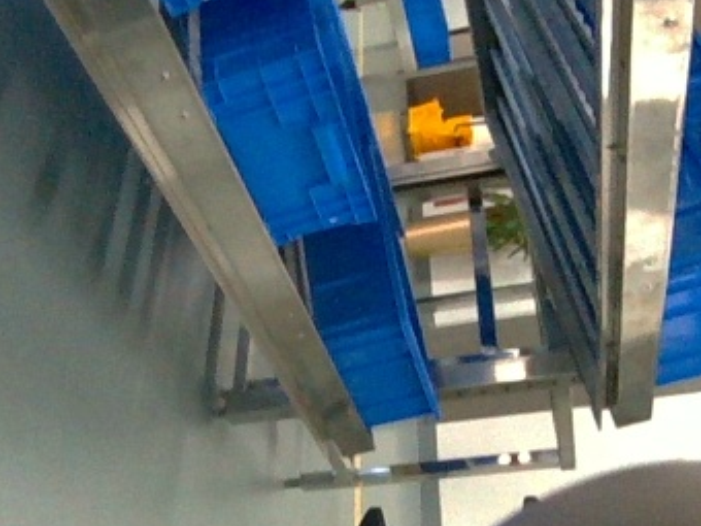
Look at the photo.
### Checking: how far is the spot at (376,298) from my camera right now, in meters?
Its depth is about 1.422 m.

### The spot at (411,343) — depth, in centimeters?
Approximately 141.9 cm.

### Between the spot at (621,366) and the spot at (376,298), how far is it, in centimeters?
Approximately 43.2 cm.

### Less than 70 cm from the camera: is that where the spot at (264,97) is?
no

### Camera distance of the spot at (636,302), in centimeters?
Around 124.2 cm.

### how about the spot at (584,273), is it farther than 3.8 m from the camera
no

